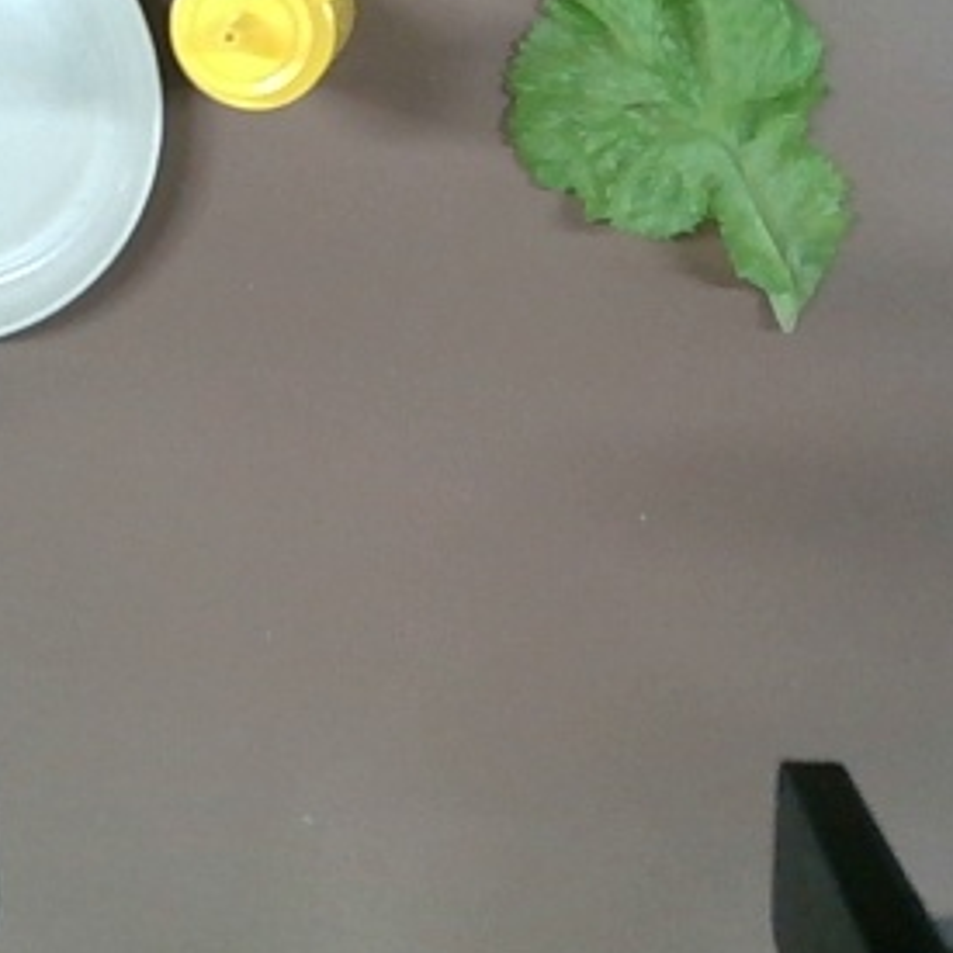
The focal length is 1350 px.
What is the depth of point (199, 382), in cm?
56.8
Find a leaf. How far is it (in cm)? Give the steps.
Pixel: (663, 81)
Edges: (538, 18), (848, 195)
Apparent span = √((848 − 538)² + (195 − 18)²) = 357 px
Real span ≈ 14.4 cm
Depth = focal length × real span ÷ apparent span = 1350 × 14.4 ÷ 357 = 54.5 cm
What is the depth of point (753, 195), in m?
0.534
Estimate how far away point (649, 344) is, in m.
0.567
